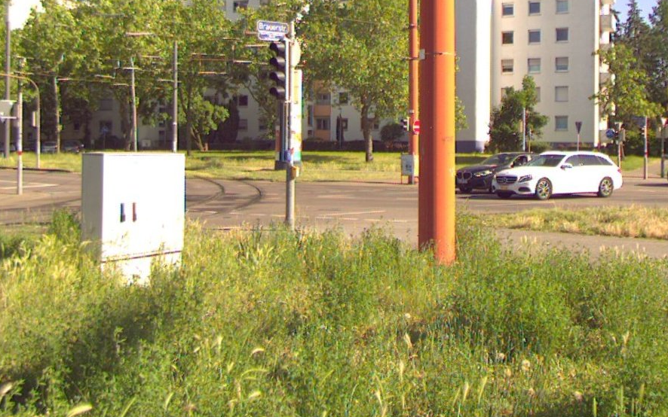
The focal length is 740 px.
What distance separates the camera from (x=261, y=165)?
4051cm

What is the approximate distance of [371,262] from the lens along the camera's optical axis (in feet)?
26.6

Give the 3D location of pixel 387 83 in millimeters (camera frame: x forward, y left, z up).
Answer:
(58239, -4153, 9560)

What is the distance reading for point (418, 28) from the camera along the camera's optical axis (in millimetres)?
8777

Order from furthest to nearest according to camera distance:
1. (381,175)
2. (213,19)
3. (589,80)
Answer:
(589,80)
(213,19)
(381,175)

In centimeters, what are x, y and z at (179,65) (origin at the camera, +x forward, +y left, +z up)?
(6267, 1329, 1178)

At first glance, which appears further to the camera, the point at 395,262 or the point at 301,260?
the point at 301,260

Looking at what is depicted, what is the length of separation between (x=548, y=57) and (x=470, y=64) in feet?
25.9

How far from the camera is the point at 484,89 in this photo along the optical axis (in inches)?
2911

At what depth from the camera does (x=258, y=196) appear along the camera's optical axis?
872 inches

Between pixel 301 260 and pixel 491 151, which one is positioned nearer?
pixel 301 260

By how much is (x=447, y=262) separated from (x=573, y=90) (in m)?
68.8

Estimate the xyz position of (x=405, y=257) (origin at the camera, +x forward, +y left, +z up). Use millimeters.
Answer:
(7565, -709, -465)

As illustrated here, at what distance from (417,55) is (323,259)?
8.52 ft

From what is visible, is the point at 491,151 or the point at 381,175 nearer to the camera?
the point at 381,175

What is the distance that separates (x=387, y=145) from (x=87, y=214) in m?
68.1

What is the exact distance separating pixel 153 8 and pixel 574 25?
4058 centimetres

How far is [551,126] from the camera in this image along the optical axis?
7289 cm

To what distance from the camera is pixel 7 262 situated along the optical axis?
25.4ft

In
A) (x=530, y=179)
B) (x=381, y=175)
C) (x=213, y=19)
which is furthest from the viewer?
(x=213, y=19)

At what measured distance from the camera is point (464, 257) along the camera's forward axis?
8.47m

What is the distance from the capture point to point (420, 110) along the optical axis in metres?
8.85

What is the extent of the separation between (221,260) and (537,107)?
225 ft
